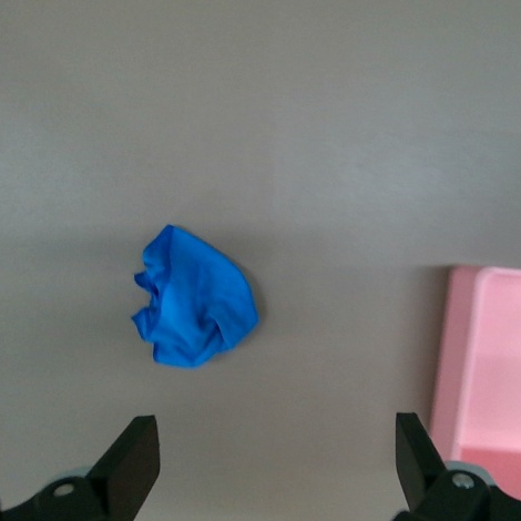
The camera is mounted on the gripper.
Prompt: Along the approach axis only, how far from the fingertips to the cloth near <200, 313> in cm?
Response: 29.1 centimeters

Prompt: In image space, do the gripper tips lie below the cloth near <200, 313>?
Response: yes

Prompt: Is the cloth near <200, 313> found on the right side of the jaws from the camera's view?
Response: no

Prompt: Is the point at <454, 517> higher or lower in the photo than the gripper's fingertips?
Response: lower

